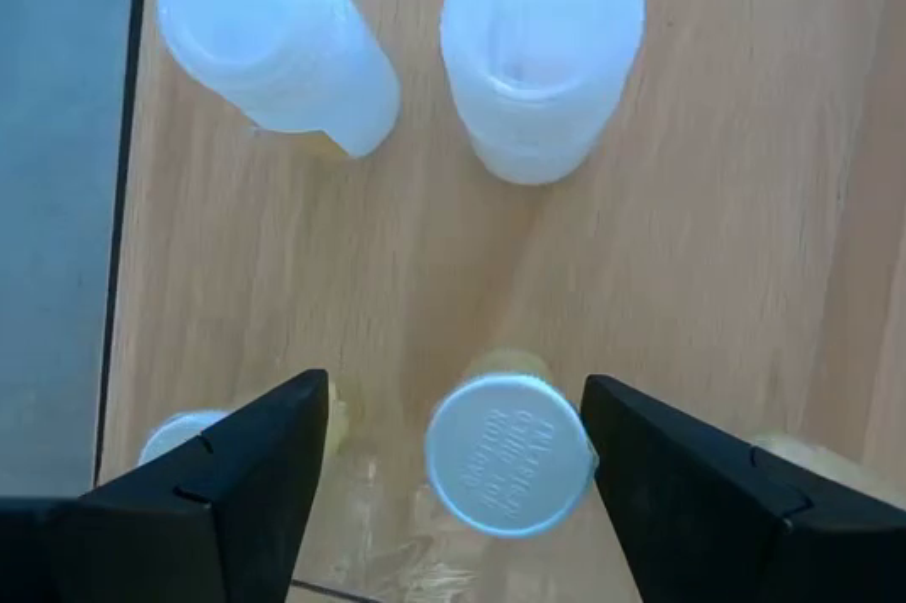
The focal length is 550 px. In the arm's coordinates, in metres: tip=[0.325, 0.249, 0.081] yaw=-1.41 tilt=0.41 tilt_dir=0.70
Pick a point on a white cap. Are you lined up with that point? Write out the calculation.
White cap: at (505, 454)
Spot straight below the gripper: (458, 398)
Gap right in the picture: about 0.010 m
Gap up in the picture: about -0.006 m
Picture right, in the arm's axes = (cos(yaw), sin(yaw)) = (cos(-1.41), sin(-1.41)) = (0.160, -0.987)
Picture up, in the arm's axes = (-sin(yaw), cos(yaw)) = (0.987, 0.160)
Move = gap right * picture right + gap up * picture up = 0.010 * (0.160, -0.987) + (-0.006) * (0.987, 0.160) = (-0.004, -0.011) m
New position = tip + move = (0.325, 0.249) + (-0.004, -0.011) = (0.321, 0.238) m
Distance to move = sqrt((-0.004)^2 + (-0.011)^2) = 0.012 m
Lined up (within 0.02 m)? 0.012 < 0.02, so yes
